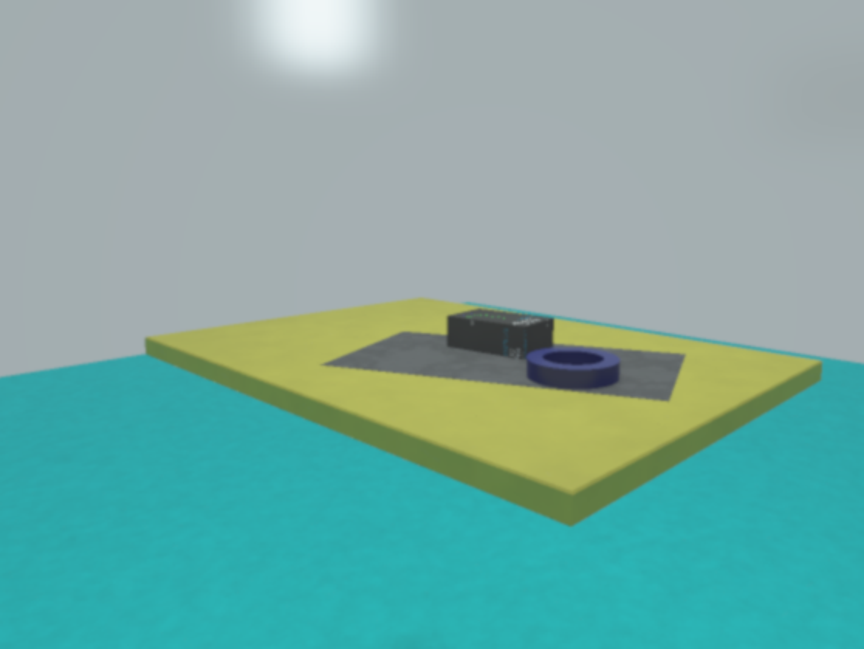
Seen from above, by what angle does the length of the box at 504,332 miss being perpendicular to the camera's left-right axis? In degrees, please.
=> approx. 49 degrees
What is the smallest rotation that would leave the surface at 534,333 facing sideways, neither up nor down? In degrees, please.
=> approx. 1 degree
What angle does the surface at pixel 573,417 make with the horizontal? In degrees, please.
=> approx. 0 degrees
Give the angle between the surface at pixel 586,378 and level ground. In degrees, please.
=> approx. 90 degrees
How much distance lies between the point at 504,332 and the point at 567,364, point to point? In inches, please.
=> approx. 4.2 inches
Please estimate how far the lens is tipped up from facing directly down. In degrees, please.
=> approx. 79 degrees
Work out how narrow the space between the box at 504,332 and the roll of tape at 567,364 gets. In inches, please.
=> approx. 1.7 inches
